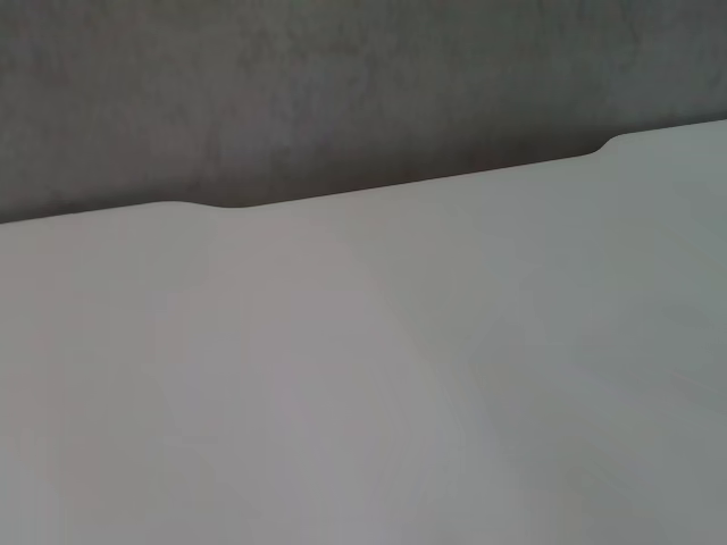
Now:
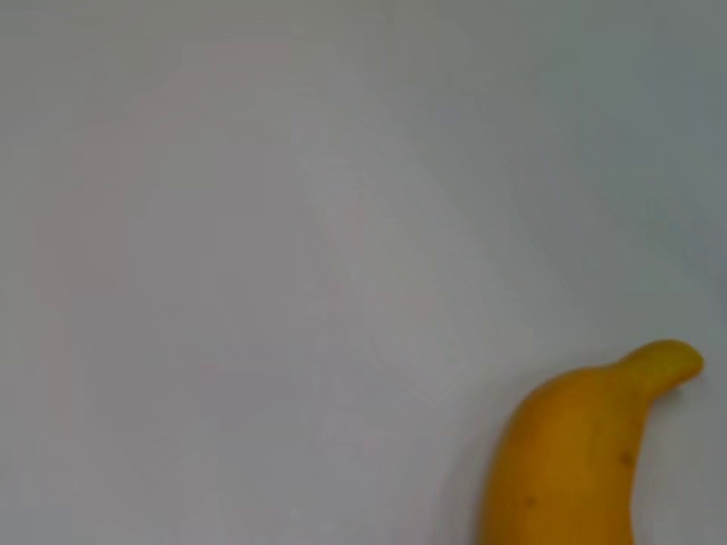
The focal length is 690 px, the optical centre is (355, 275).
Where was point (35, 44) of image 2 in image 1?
[141, 291]
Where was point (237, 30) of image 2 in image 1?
[300, 287]
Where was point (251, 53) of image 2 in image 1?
[311, 307]
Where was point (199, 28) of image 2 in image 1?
[270, 284]
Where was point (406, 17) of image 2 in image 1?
[432, 284]
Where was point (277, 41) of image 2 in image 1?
[331, 298]
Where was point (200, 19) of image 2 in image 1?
[271, 277]
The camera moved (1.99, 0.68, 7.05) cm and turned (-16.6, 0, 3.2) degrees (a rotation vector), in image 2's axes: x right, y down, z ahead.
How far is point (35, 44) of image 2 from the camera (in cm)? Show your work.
Same point in image 1: (141, 291)
Lens distortion: small
Corrected for the turn = (141, 291) rotated by (16.6, 0, -3.2) degrees = (129, 99)
Shift in x = 129 - 35 = 94 px
Pixels from centre = 129 - 355 = -226 px
Depth = (focal length × move right - pixels from centre × move ahead) / shift = (690 × 1.99 - (-226) × 7.05) / 94 = (1373.1 - (-1593.3)) / 94 = 2966.4 / 94 = 31.6 cm
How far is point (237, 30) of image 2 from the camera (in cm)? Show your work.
Same point in image 1: (300, 287)
Lens distortion: small
Corrected for the turn = (300, 287) rotated by (16.6, 0, -3.2) degrees = (293, 86)
Shift in x = 293 - 237 = 56 px
Pixels from centre = 293 - 355 = -62 px
Depth = (focal length × move right - pixels from centre × move ahead) / shift = (690 × 1.99 - (-62) × 7.05) / 56 = (1373.1 - (-437.1)) / 56 = 1810.2 / 56 = 32.3 cm
